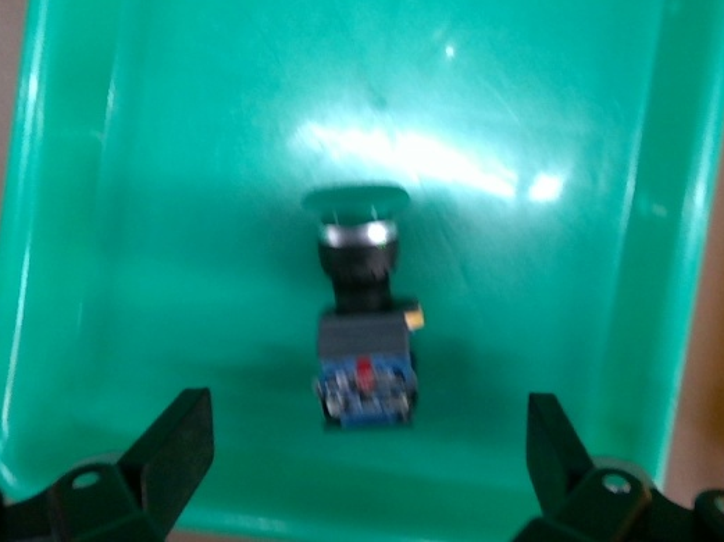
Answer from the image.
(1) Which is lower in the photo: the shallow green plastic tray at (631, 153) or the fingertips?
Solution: the fingertips
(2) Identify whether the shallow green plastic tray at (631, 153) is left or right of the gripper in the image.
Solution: right
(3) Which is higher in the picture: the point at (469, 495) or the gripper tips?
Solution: the gripper tips
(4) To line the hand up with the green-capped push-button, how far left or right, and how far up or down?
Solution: 0.6 centimetres left; 1.7 centimetres up
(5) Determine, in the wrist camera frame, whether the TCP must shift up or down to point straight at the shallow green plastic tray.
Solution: up
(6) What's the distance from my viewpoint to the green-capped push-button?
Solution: approximately 19.2 centimetres
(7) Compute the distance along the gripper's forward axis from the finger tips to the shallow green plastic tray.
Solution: approximately 6.1 centimetres
